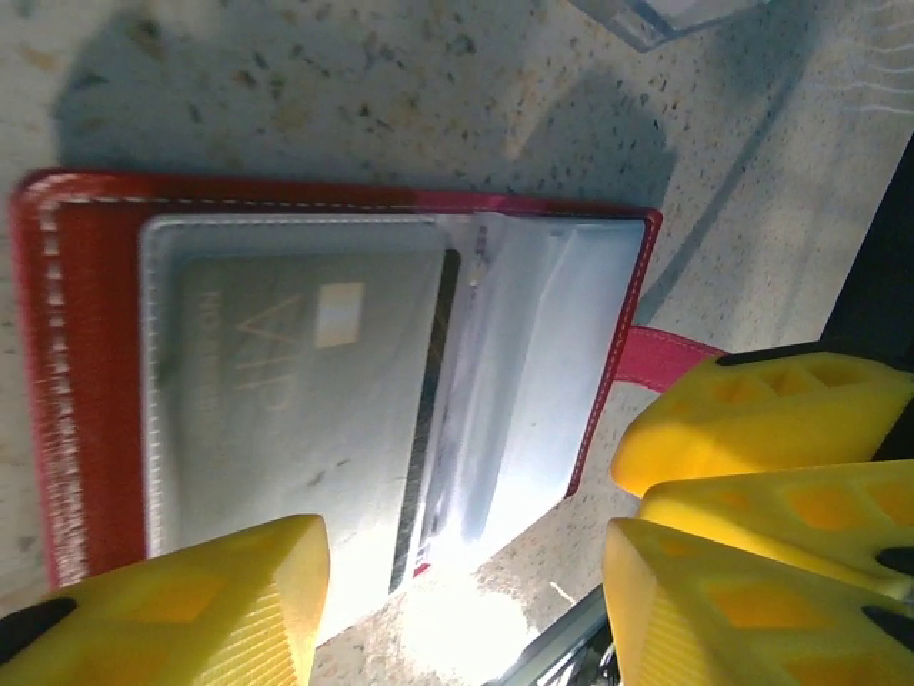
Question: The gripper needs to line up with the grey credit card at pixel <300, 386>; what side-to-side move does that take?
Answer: 0.027 metres to the left

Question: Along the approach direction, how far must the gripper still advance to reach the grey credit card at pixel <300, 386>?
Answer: 0.009 metres

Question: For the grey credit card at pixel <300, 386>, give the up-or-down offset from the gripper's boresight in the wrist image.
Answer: 0.025 metres up

